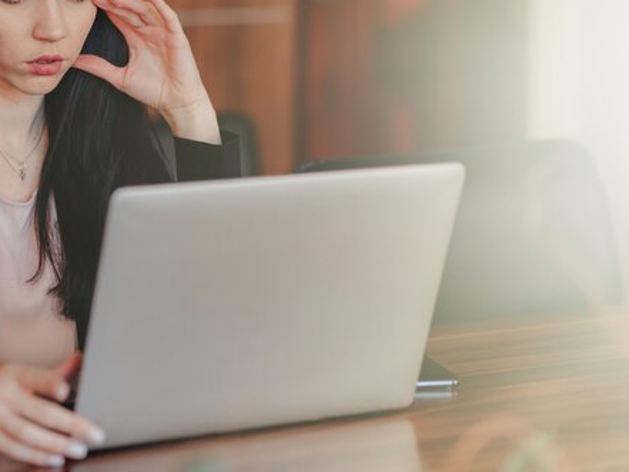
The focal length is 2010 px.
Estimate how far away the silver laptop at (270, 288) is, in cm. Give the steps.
Endpoints: (89, 319), (441, 285)
True span ≈ 30.2 cm
Span in the image = √((441 − 89)² + (319 − 285)²) = 354 px
Depth = focal length × true span / span in the image = 2010 × 30.2 / 354 = 171.5 cm
